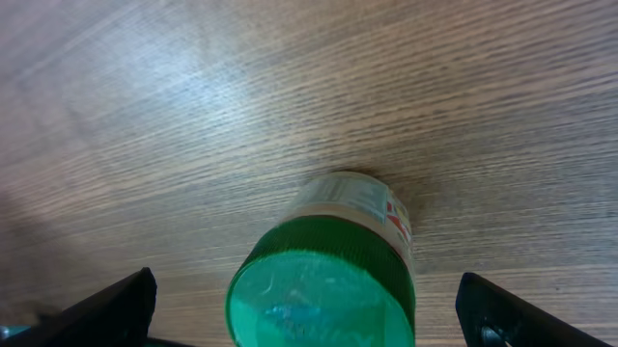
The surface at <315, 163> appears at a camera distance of 17.7 centimetres.
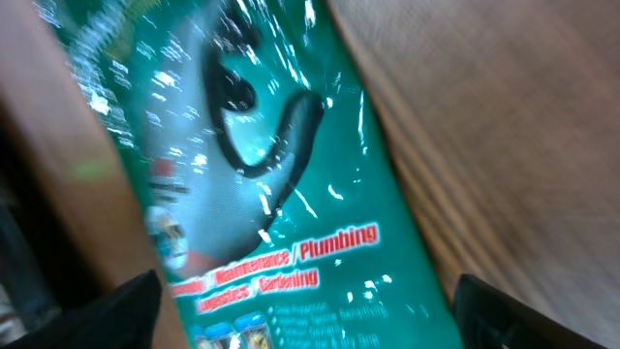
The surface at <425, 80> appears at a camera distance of 10.0 centimetres.
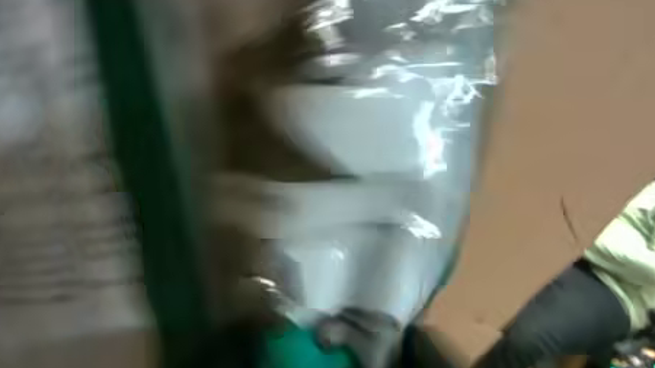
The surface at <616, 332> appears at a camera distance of 115.8 centimetres.
